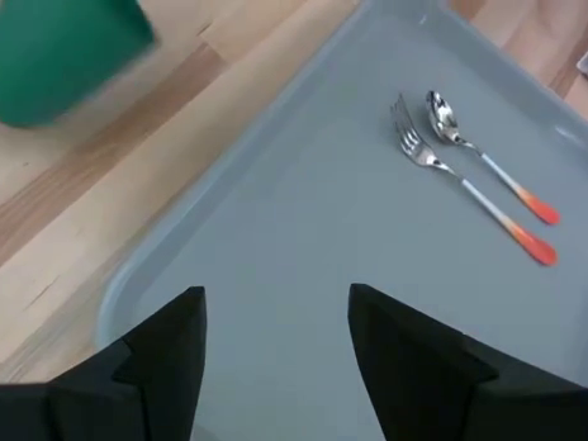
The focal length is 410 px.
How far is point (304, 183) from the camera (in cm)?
32.8
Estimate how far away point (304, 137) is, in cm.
34.0
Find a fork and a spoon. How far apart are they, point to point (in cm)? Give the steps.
Fork: at (417, 150), depth ≈ 36.4 cm
Spoon: at (440, 112), depth ≈ 37.0 cm
Difference in the image plane ≈ 4.3 cm
Depth difference = 37.0 - 36.4 = 0.6 cm
Straight-line distance = √(difference in the image plane² + depth difference²) = √(4.3² + 0.6²) = 4.3 cm
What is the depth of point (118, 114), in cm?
30.6
